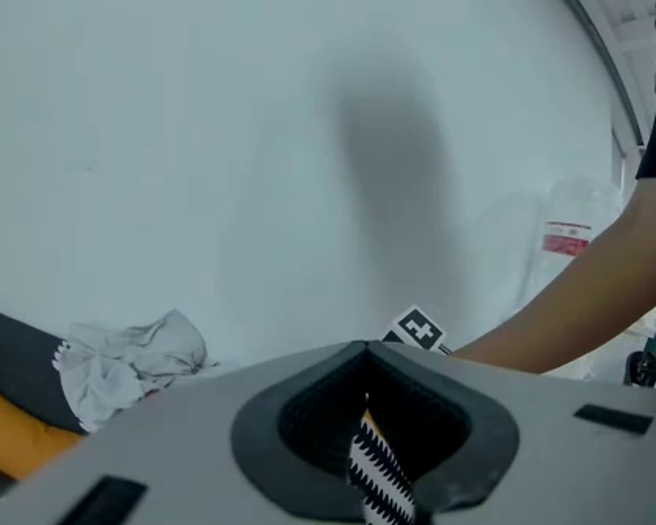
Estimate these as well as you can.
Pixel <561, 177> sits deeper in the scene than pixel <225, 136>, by 10 in.
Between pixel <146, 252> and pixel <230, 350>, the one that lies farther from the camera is pixel <230, 350>.
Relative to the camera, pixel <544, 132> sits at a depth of 22 in.
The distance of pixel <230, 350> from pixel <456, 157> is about 28 in.
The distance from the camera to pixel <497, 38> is 17 in.
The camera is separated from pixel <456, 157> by 20 in.
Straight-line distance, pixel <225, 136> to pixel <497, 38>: 34 in.
